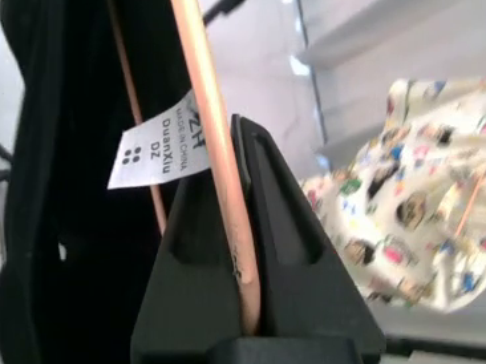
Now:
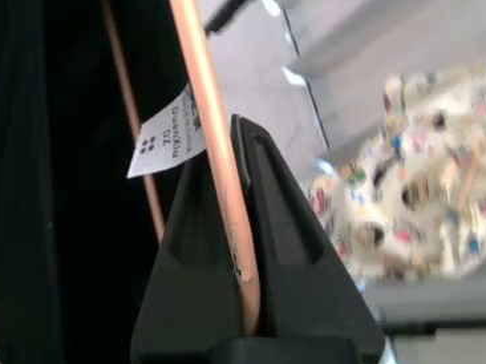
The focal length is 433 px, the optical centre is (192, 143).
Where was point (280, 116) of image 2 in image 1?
[281, 105]
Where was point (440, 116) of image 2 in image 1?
[445, 131]
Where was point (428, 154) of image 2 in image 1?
[428, 172]
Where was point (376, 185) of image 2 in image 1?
[371, 196]
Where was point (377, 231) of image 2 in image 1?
[367, 248]
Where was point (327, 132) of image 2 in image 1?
[326, 126]
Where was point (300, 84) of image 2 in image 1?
[305, 75]
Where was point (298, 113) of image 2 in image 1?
[299, 104]
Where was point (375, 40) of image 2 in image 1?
[387, 38]
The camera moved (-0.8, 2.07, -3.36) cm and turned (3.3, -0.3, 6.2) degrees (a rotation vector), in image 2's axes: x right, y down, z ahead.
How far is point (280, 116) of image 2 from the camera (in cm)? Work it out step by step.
Same point in image 1: (281, 105)
Lens distortion: small
Without the rotation = (281, 105) rotated by (-3.3, 0.3, -6.2) degrees = (280, 120)
Shift in y = 120 - 116 = 4 px, too small to triangulate
Estimated depth: about 172.7 cm
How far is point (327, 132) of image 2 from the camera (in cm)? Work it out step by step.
Same point in image 1: (326, 126)
Lens distortion: small
Without the rotation = (326, 126) rotated by (-3.3, 0.3, -6.2) degrees = (327, 136)
Shift in y = 136 - 132 = 4 px, too small to triangulate
Estimated depth: about 177.1 cm
